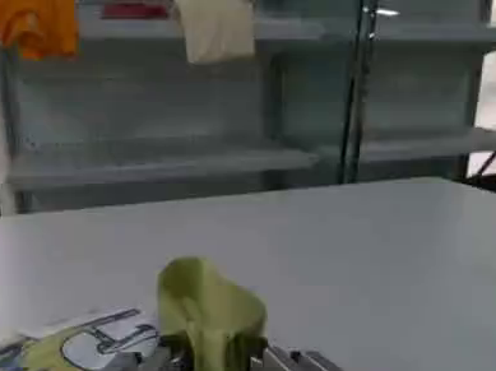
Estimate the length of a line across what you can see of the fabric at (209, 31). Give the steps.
Actual size ≈ 18.8 cm
Endpoints: (184, 31), (253, 31)
Size in pixels = 253 - 184 = 69 px
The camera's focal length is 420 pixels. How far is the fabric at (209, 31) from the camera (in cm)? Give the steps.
Distance = focal length · actual size / size in pixels = 420 · 18.8 / 69 = 114.4 cm
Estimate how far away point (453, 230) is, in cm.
51.3
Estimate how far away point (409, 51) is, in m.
1.654
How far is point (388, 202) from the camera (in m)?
0.624
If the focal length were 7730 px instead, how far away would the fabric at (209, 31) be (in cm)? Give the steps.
Distance = focal length · actual size / size in pixels = 7730 · 18.8 / 69 = 2106.1 cm
